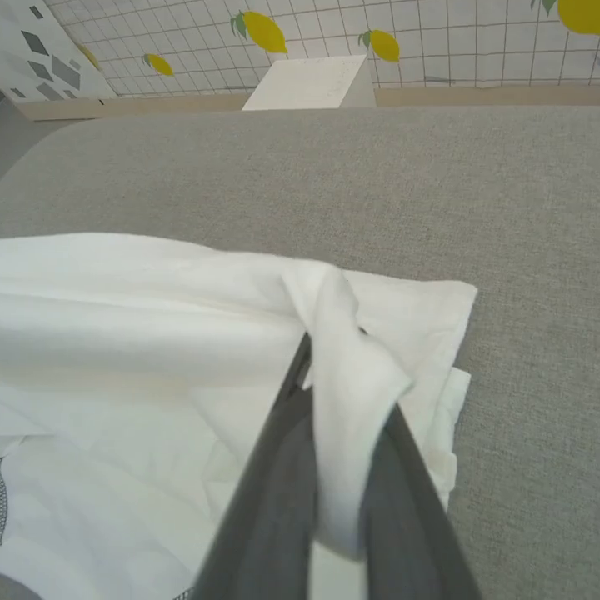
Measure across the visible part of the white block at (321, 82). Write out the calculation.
True span ~ 24.5 cm
Opposite edges: (258, 84), (372, 81)
Apparent span = sqrt((372 - 258)**2 + (84 - 81)**2) = 114 px
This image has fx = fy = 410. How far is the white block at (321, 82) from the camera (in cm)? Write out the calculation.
Distance from the camera = focal length * true span / apparent span = 410 * 24.5 / 114 = 88.1 cm
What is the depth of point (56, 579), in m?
0.215
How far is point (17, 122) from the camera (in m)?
1.587
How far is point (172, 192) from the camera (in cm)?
36.1
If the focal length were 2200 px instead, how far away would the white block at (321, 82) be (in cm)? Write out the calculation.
Distance from the camera = focal length * true span / apparent span = 2200 * 24.5 / 114 = 472.8 cm
